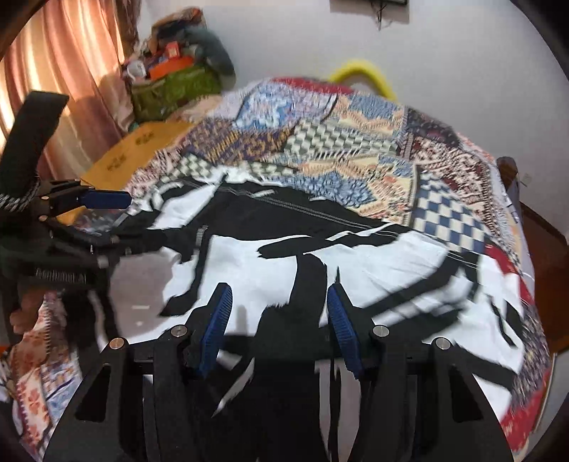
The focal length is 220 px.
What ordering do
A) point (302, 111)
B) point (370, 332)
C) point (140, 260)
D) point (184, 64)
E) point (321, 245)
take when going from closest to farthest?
point (370, 332) < point (321, 245) < point (140, 260) < point (302, 111) < point (184, 64)

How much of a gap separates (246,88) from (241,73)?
1007 millimetres

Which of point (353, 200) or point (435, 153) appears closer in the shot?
point (353, 200)

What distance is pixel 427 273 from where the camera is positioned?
131 millimetres

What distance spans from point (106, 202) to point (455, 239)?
0.348m

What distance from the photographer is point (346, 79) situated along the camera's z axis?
969 mm

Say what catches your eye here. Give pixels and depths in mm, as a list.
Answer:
- patchwork bedspread [338,142]: 362 mm

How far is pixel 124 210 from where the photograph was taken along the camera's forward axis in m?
0.291

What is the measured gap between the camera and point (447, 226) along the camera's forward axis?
6.91 inches

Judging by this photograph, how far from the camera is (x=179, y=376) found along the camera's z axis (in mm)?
51

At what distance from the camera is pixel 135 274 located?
0.585 feet

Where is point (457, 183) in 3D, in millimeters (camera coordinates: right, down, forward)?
(318, -93, 285)

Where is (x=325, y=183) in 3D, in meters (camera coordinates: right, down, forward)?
(0.062, -0.068, 0.274)

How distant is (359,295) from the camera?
0.135 meters

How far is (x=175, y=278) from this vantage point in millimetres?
170

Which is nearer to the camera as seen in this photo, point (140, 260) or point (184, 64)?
point (140, 260)

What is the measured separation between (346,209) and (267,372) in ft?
0.459

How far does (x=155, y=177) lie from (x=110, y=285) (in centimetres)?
28.8
